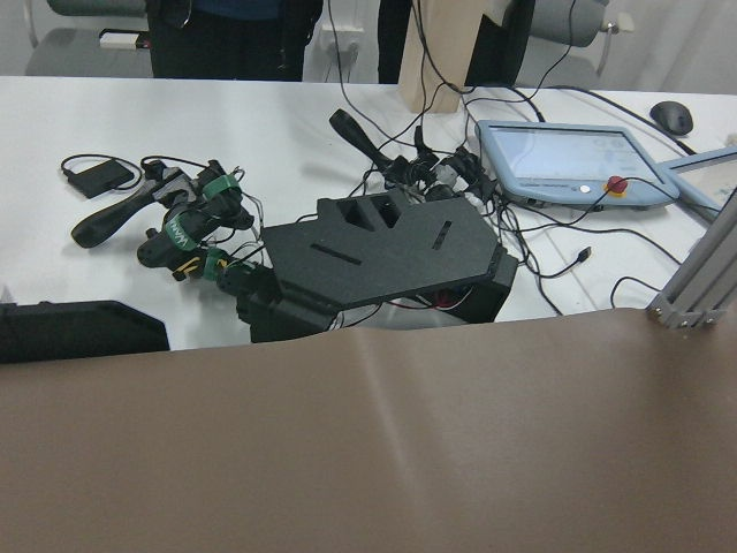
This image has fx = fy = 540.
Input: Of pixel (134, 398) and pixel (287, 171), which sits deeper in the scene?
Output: Pixel (287, 171)
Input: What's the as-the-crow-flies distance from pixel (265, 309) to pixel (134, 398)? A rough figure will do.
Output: Approximately 5 inches
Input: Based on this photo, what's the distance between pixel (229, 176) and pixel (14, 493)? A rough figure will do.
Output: Approximately 15 inches
